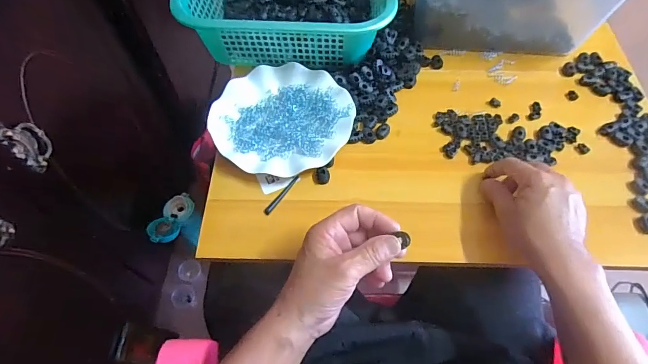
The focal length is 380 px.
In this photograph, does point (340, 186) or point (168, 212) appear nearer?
point (340, 186)

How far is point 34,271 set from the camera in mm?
514

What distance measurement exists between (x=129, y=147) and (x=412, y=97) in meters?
0.526

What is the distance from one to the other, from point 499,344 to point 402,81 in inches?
14.22

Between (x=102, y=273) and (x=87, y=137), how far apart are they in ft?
0.770

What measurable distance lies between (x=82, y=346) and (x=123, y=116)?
39.2cm

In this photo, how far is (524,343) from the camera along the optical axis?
0.441m

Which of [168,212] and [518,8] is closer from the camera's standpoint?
[518,8]

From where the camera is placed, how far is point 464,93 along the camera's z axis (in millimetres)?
545

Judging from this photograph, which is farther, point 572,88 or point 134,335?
point 134,335

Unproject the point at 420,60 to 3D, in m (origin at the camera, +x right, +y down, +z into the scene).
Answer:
(0.144, -0.181, 0.569)

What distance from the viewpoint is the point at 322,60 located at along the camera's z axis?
54.8 centimetres

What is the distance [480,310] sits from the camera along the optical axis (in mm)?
471

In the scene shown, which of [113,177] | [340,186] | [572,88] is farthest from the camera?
[113,177]

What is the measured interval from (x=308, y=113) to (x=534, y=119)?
1.007ft

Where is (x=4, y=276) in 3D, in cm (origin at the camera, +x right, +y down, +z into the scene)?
(-39.2, 11.6, 46.9)

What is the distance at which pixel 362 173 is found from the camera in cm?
49.3

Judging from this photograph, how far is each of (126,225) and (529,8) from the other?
0.802 m

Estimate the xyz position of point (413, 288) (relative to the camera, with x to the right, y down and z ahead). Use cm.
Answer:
(12.3, 14.8, 52.8)

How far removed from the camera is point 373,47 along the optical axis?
21.53 inches

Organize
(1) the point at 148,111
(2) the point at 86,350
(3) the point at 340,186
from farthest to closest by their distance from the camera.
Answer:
(1) the point at 148,111
(2) the point at 86,350
(3) the point at 340,186

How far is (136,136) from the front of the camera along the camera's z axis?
29.07 inches

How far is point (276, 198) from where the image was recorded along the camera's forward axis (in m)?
0.470
